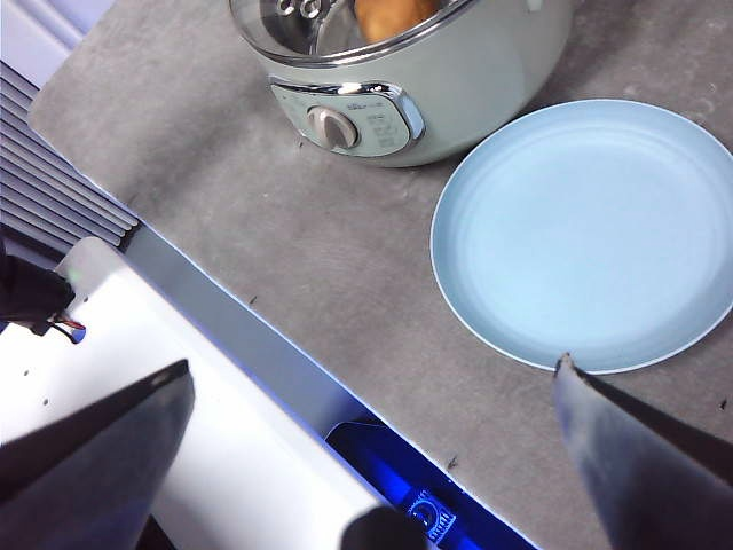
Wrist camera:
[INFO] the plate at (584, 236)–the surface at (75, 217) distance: 1.617 m
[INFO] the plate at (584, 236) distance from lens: 0.359 m
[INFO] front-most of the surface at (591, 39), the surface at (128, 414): the surface at (128, 414)
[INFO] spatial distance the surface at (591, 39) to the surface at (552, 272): 0.211 m
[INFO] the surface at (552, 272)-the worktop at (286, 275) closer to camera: the surface at (552, 272)
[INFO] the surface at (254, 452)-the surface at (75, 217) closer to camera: the surface at (254, 452)
